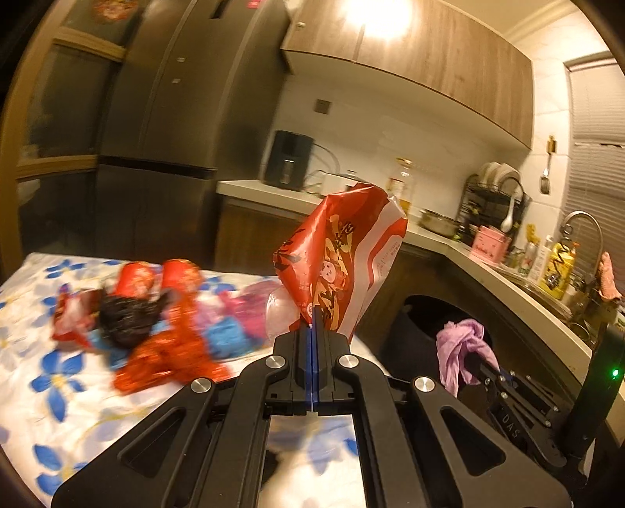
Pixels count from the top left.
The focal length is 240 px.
Check: the spot at [350, 92] nearer than 2000 millimeters to camera? Yes or no?
Yes

Depth-wise, which is further back, the spot at [337, 389] or the spot at [307, 118]?
The spot at [307, 118]

The spot at [271, 98] is how far from the spot at [274, 158]? Measure in millimetres.
376 millimeters

